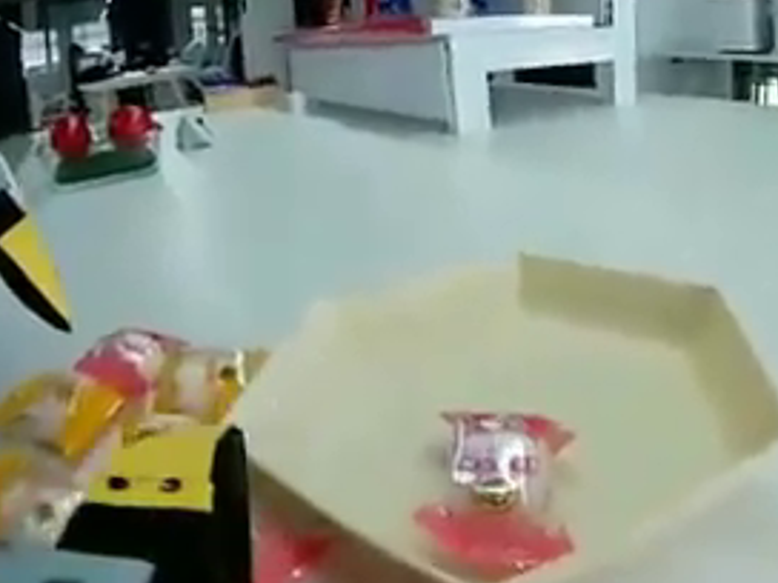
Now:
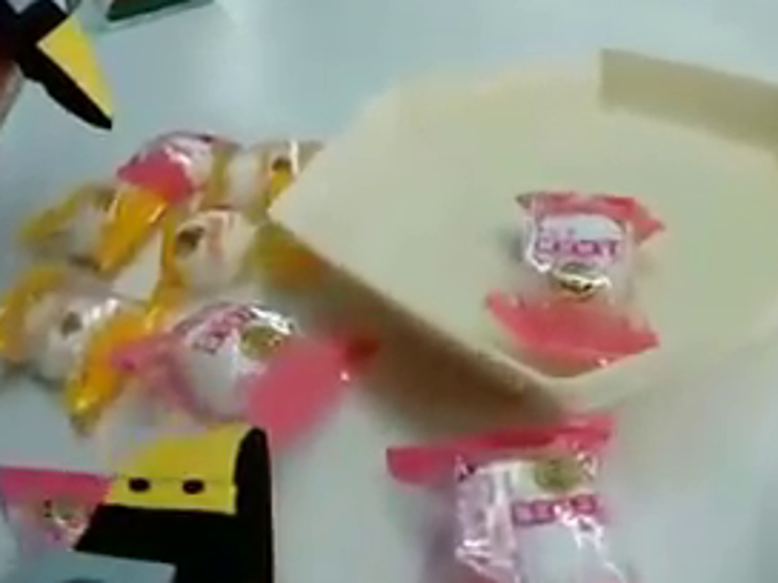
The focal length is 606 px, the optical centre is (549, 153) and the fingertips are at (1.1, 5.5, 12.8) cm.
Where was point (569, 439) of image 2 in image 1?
out of view
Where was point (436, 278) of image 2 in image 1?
[371, 492]
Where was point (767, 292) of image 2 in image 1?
[679, 486]
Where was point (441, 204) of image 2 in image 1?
[377, 414]
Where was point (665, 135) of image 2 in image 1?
[583, 337]
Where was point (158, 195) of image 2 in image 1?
[115, 391]
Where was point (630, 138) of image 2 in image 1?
[549, 343]
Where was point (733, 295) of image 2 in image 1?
[644, 494]
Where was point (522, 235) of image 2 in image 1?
[447, 449]
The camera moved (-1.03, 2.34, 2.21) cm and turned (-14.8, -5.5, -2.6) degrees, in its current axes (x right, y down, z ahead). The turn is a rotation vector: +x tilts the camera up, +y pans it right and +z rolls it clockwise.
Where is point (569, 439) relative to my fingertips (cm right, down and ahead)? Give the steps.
Same point in image 1: out of view, so can't triangulate
Depth ~ 12.2 cm
Right of the camera ~ 0.4 cm
Down from the camera ~ 6.3 cm
From the fingertips = (right, down, depth) - fingertips = (0.4, 6.3, 12.2) - (1.1, 5.5, 12.8) = (-0.7, 0.8, -0.6) cm
Would closing now pinch that exact spot? yes
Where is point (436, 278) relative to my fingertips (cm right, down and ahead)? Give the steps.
Same point in image 1: (371, 492)
Lens distortion: too large to triangulate
Depth ~ 18.9 cm
Right of the camera = (x - centre x) * depth / focal length = (436 - 549) * 18.9 / 606 = -3.5 cm
Down from the camera = (y - centre y) * depth / focal length = (278 - 153) * 18.9 / 606 = 3.9 cm
From the fingertips = (right, down, depth) - fingertips = (-3.5, 3.9, 18.9) - (1.1, 5.5, 12.8) = (-4.6, -1.6, 6.1) cm
Would closing now pinch that exact spot? no
